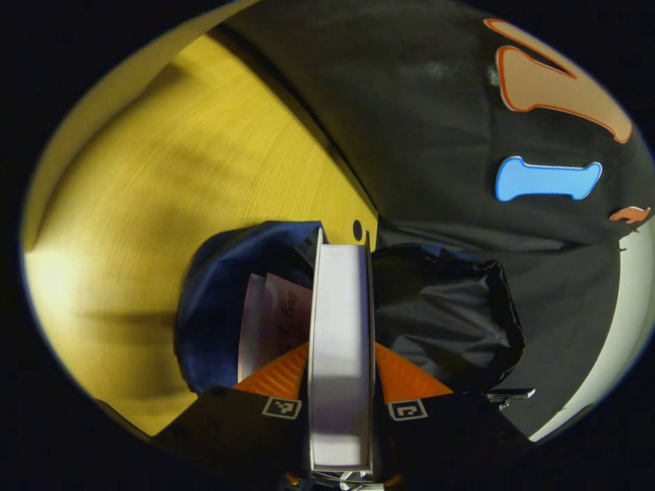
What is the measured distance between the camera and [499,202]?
389 millimetres

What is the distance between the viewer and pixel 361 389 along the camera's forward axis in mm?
86

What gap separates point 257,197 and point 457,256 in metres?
0.26

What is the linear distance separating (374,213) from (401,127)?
1.318 ft

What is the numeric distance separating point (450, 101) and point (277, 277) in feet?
1.15

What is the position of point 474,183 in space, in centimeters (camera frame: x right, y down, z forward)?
(30.1, -14.9, 36.1)

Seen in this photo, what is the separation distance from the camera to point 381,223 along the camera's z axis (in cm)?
70.5

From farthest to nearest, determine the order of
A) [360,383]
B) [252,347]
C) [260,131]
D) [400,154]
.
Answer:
[400,154] → [260,131] → [252,347] → [360,383]

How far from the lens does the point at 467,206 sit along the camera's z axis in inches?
17.55

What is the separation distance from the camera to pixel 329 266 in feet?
0.45

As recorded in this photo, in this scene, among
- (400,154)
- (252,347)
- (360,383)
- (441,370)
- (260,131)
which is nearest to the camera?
(360,383)

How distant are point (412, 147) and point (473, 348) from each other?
0.35m

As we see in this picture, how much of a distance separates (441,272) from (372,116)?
273 millimetres

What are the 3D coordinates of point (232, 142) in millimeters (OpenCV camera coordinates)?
(-126, -150, 235)

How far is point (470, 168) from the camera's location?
325 millimetres

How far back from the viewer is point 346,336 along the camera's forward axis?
4.20 inches

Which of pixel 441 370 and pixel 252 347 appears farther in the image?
pixel 252 347

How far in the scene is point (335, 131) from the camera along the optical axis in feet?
1.12

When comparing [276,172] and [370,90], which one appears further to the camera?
[276,172]

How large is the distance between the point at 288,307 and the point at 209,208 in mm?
162

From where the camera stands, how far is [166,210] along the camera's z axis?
0.17m

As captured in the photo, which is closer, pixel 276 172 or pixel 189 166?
pixel 189 166

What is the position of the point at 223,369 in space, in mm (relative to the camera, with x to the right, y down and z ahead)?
(-114, 146, 178)
